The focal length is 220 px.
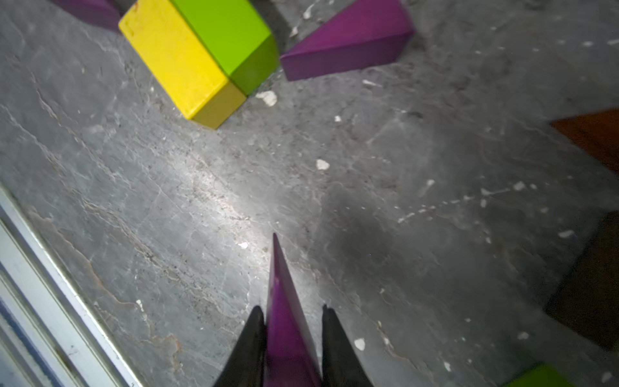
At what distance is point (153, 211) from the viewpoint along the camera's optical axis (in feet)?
0.492

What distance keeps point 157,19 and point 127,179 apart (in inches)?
3.76

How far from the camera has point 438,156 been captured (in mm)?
127

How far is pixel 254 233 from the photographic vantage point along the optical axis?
0.470 feet

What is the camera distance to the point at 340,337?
0.074 metres

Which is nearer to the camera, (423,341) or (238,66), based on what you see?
(238,66)

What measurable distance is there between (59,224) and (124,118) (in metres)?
0.091

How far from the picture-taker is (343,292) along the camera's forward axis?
14.1cm

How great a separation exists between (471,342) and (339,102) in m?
0.161

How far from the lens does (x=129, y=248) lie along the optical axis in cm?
15.4

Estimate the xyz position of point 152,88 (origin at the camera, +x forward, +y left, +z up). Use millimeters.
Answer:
(142, 95, 64)

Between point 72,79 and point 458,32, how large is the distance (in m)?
0.245

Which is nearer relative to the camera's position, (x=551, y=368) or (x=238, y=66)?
(x=238, y=66)

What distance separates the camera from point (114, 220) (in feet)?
0.504

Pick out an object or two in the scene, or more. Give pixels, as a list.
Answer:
- purple wedge (284,301)

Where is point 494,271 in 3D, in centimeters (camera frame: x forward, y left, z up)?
(13.0, -11.8, -4.3)

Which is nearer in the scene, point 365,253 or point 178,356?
point 365,253

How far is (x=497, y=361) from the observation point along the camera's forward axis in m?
0.134
